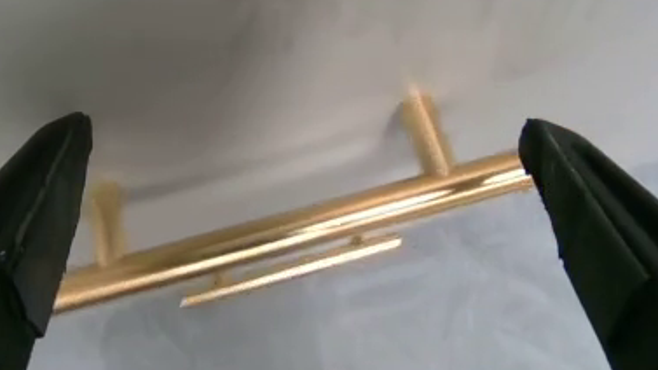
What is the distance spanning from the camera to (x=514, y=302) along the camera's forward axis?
0.61 m

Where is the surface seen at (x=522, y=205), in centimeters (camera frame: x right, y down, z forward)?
(20.4, 2.0, 63.6)

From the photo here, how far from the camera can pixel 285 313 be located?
0.60 metres

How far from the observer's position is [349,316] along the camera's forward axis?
0.60 m

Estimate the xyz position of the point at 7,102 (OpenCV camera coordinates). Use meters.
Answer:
(-0.087, -0.022, 0.145)

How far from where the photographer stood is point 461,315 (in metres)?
0.60

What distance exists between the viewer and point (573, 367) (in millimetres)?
594

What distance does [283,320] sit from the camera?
602mm

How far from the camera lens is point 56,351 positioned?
59.0cm

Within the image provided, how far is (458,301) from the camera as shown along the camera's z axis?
1.995 ft

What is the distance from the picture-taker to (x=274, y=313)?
605 millimetres

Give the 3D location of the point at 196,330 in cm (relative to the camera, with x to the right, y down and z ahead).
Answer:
(-14.2, 15.3, 60.0)

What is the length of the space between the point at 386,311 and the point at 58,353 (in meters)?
0.35
